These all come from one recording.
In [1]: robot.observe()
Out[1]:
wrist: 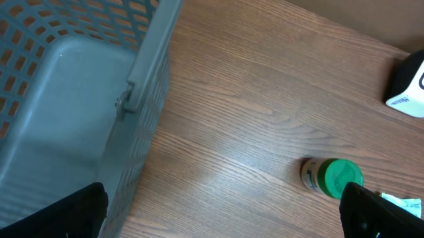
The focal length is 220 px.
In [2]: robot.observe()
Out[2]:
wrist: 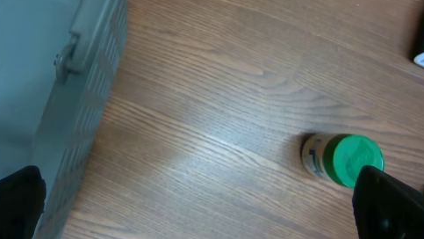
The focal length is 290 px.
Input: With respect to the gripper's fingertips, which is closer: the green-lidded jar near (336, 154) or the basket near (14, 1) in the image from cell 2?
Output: the green-lidded jar
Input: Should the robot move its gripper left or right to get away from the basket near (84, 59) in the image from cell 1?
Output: right
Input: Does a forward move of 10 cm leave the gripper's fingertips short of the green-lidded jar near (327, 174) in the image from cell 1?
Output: yes
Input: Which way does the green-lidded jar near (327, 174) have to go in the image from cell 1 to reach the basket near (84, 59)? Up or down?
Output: up
